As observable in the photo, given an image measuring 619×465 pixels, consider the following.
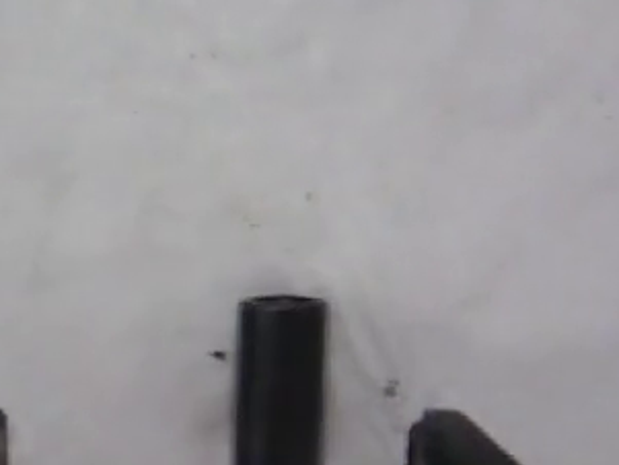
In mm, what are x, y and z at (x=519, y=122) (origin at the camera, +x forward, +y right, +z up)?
(208, 42, 22)

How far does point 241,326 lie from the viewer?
200 mm

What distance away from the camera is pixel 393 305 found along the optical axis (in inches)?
8.31

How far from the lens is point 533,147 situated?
0.208 meters

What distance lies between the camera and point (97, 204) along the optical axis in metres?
0.215

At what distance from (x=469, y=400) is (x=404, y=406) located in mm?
13

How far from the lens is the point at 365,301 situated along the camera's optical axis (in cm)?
21.1

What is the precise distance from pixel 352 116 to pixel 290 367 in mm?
54

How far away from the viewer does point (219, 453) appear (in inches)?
8.47

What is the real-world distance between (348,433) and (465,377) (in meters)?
0.027

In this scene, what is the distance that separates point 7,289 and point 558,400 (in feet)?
0.389

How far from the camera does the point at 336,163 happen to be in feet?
0.691

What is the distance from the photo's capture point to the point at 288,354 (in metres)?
0.195

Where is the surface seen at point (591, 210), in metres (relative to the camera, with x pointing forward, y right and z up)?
(0.208, 0.056, 0.004)
